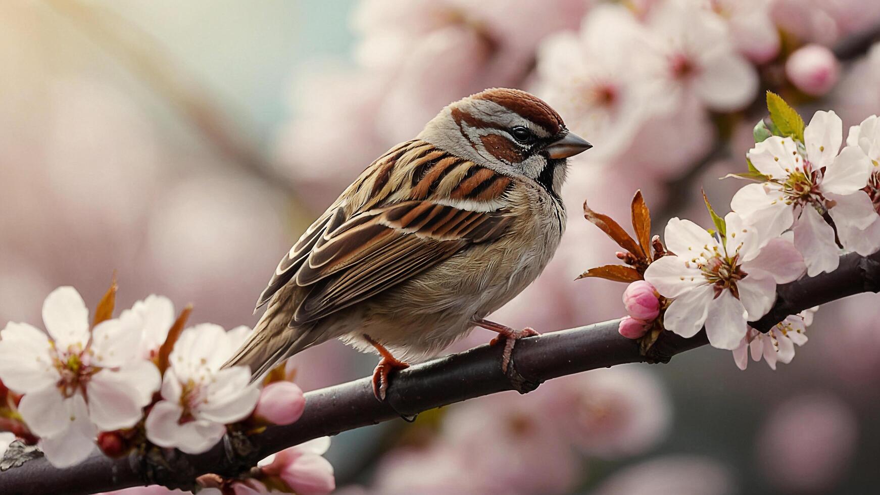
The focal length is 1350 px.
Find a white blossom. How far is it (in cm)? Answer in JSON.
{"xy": [721, 279], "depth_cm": 29.9}
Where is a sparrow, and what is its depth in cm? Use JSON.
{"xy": [425, 241], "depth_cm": 40.6}
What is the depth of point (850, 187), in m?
0.290
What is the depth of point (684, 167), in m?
0.487
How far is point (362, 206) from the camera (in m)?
0.414
